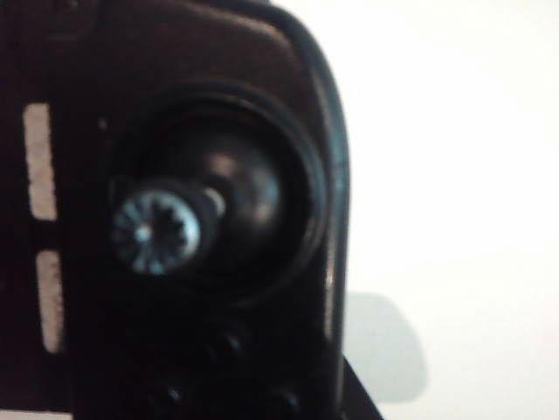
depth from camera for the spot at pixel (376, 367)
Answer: About 4.7 inches.
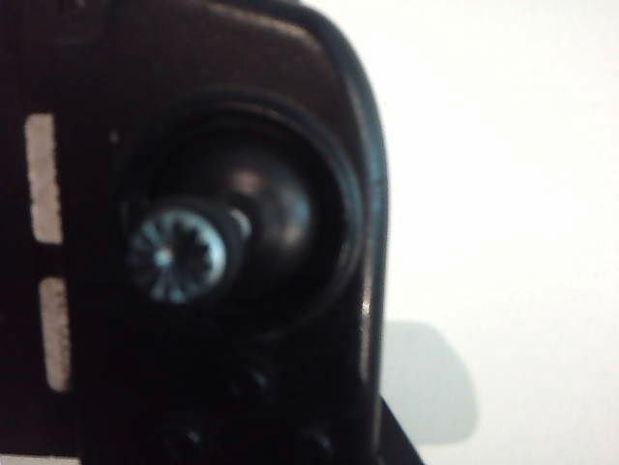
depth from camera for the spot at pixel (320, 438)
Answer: About 2.5 inches.
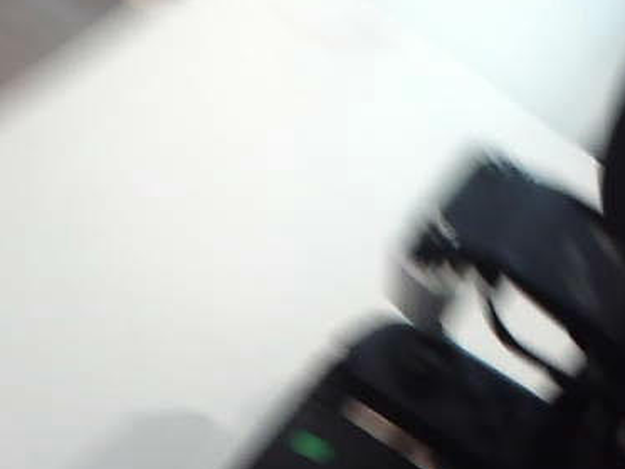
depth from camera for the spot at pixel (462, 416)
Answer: About 11.6 inches.
